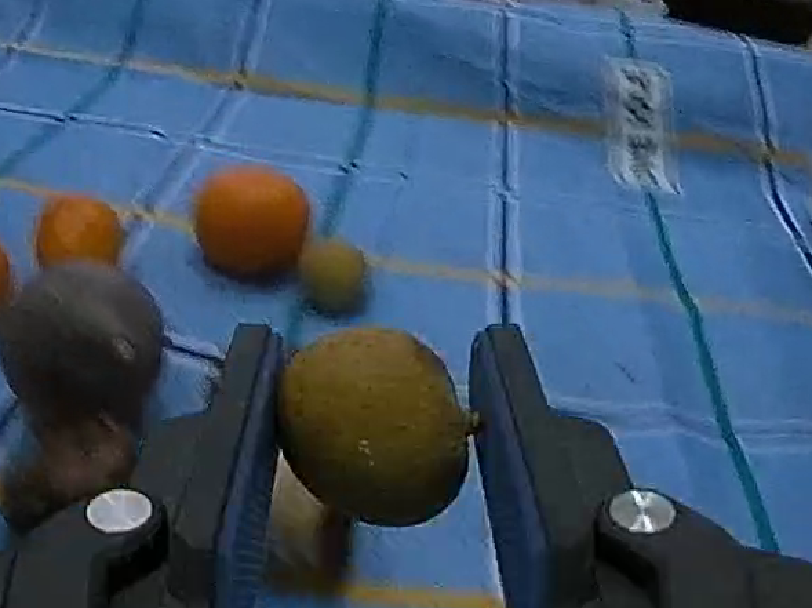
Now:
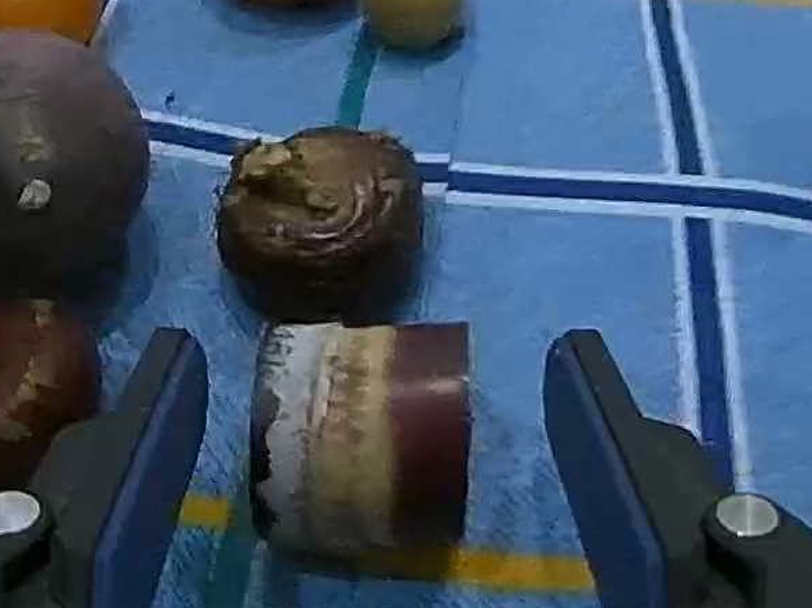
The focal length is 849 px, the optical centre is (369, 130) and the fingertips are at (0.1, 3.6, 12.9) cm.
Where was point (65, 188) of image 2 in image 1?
[137, 354]
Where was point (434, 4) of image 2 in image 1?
[347, 283]
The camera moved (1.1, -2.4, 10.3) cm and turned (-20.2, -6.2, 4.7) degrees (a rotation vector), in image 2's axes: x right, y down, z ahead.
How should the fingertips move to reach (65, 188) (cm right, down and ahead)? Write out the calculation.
Match in image 1: (137, 354)
Lens distortion: large, but it has little effect on this depth
Corrected for the turn = (137, 354) rotated by (20.2, 6.2, -4.7) degrees = (246, 62)
Disparity in x = 246 − 65 = 181 px
Pixels from centre = 246 − 369 = -123 px
Depth = (focal length × move right − pixels from centre × move ahead) / disparity = (849 × 1.1 − (-123) × 10.3) / 181 = (933.9 − (-1266.9)) / 181 = 2200.8 / 181 = 12.2 cm
Right of the camera ≈ -4.6 cm
Down from the camera ≈ 0.9 cm
Offset = (right, down, depth) − fingertips = (-4.6, 0.9, 12.2) − (0.1, 3.6, 12.9) = (-4.7, -2.7, -0.7) cm
Between the fingers? no
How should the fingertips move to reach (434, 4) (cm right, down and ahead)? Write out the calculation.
Match in image 1: (347, 283)
Lens distortion: too large to triangulate
Estimated depth ≈ 20.1 cm
Right of the camera = (x − centre x) × depth / focal length = (434 − 369) × 20.1 / 849 = 1.5 cm
Down from the camera = (y − centre y) × depth / focal length = (4 − 130) × 20.1 / 849 = -3.0 cm
Offset = (right, down, depth) − fingertips = (1.5, -3.0, 20.1) − (0.1, 3.6, 12.9) = (1.4, -6.6, 7.2) cm
Between the fingers? no
